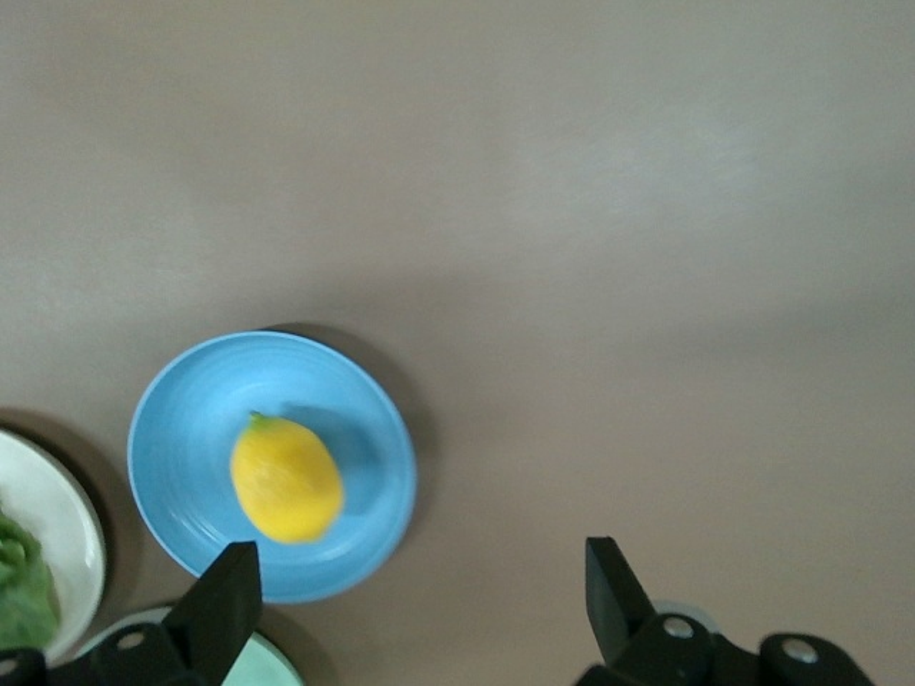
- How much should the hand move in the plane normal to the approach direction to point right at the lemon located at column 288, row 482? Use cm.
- Left 9.2 centimetres / down 4.3 centimetres.
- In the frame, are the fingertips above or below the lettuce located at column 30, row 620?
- Above.
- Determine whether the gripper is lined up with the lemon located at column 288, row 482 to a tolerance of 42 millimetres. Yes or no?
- No.
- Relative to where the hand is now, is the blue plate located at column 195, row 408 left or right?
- Left.
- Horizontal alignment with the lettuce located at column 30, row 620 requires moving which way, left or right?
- Left.
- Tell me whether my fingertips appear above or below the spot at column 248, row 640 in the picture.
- Above.
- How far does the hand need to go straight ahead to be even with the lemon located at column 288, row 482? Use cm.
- Approximately 16.8 centimetres.
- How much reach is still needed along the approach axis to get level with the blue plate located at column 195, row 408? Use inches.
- Approximately 8.7 inches.
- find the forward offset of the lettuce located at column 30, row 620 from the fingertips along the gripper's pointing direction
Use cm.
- Approximately 22.3 centimetres.
